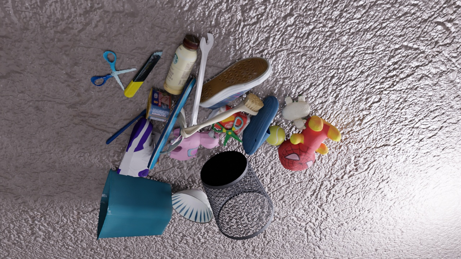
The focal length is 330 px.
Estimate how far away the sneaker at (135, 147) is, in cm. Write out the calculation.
Edge pixels: (149, 120), (128, 175)
Actual span parallel to the image plane ≈ 18.3 cm
Span in the image = √((149 - 128)² + (175 - 120)²) = 59 px
Depth = focal length · actual span / span in the image = 330 · 18.3 / 59 = 102.4 cm
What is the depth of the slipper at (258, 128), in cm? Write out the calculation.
Edge pixels: (276, 97), (245, 152)
Actual span parallel to the image plane ≈ 19.4 cm
Span in the image = √((276 - 245)² + (152 - 97)²) = 63 px
Depth = focal length · actual span / span in the image = 330 · 19.4 / 63 = 101.6 cm
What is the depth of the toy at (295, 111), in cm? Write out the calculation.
Edge pixels: (300, 95), (300, 129)
Actual span parallel to the image plane ≈ 10.4 cm
Span in the image = 129 - 95 = 34 px
Depth = focal length · actual span / span in the image = 330 · 10.4 / 34 = 100.9 cm
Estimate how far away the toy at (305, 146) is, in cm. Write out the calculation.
Edge pixels: (284, 167), (330, 123)
Actual span parallel to the image plane ≈ 21.0 cm
Span in the image = √((330 - 284)² + (167 - 123)²) = 64 px
Depth = focal length · actual span / span in the image = 330 · 21.0 / 64 = 108.3 cm
